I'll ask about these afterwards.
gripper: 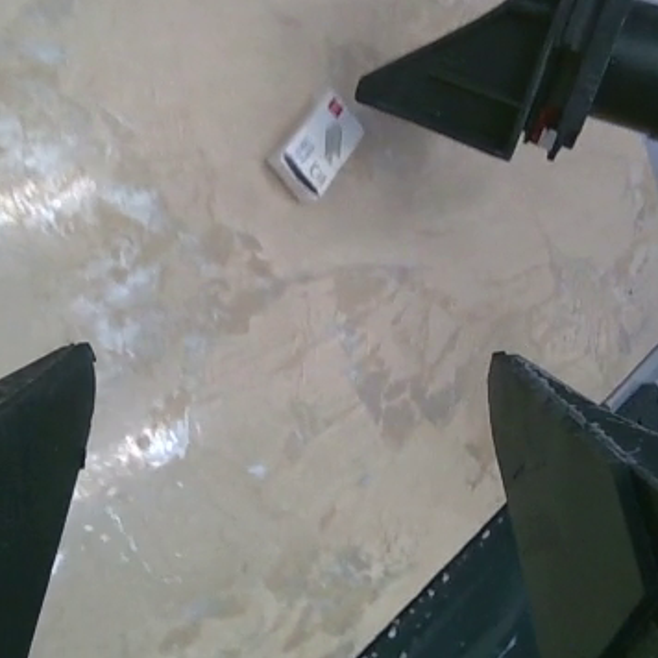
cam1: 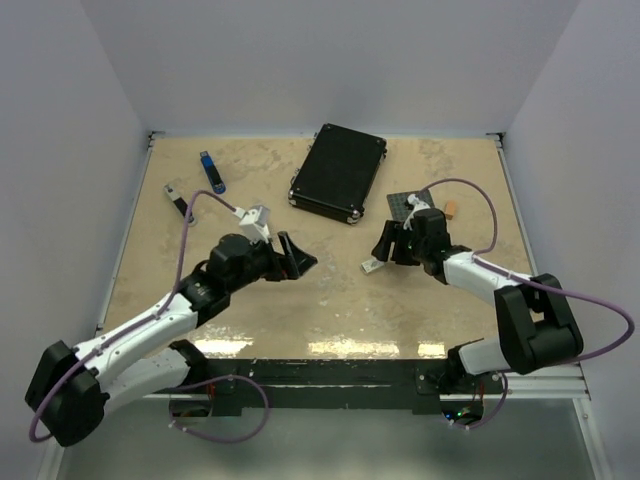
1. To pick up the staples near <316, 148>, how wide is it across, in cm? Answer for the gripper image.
Around 3.3 cm.
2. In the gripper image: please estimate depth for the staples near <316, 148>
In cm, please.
Around 36.4 cm.
